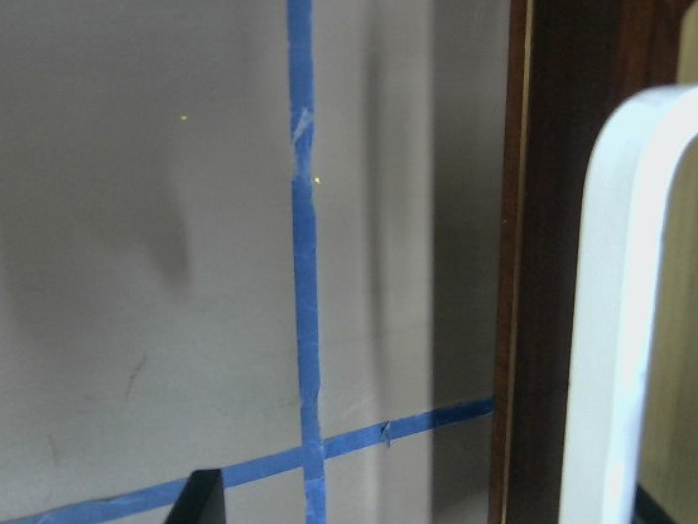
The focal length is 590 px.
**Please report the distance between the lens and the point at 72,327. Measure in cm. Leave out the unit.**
21.0

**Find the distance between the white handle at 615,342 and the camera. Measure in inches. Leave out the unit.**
5.2

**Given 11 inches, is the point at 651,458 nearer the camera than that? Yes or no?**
yes

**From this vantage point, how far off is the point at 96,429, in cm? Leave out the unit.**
22.0

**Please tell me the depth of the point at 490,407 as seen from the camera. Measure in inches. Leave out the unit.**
12.0

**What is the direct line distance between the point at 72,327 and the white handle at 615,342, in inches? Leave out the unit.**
7.0

